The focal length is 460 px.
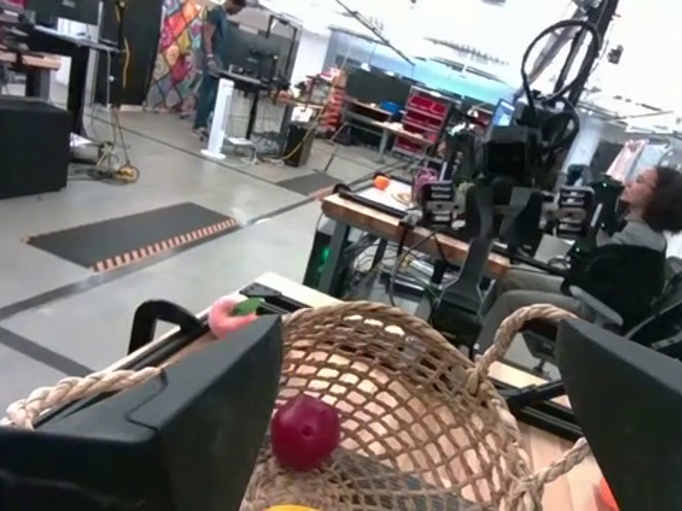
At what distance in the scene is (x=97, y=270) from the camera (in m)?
2.650

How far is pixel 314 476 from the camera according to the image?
1.731ft

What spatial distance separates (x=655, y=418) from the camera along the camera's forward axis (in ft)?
0.224

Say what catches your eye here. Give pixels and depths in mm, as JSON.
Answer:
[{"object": "dark red fruit", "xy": [303, 429], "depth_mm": 503}]

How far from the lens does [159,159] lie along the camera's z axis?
499.9 centimetres

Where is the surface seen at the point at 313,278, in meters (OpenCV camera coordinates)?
(-0.133, 0.118, 2.339)

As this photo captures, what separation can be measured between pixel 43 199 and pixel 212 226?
3.611ft

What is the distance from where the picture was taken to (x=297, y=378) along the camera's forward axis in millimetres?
550

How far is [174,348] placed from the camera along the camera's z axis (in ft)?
2.256

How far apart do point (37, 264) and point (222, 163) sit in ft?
10.332

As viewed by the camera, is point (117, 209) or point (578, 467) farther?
point (117, 209)

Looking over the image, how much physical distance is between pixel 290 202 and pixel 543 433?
171.99 inches

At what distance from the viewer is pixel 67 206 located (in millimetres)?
3332

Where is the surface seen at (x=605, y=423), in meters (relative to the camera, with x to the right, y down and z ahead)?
(0.050, 0.032, 0.082)

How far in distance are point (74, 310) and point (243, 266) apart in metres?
1.110

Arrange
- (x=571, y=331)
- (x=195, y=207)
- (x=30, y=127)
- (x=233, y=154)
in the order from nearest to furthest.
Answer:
(x=571, y=331) → (x=30, y=127) → (x=195, y=207) → (x=233, y=154)

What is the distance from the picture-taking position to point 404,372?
1.607 ft

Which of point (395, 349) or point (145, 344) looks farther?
point (145, 344)
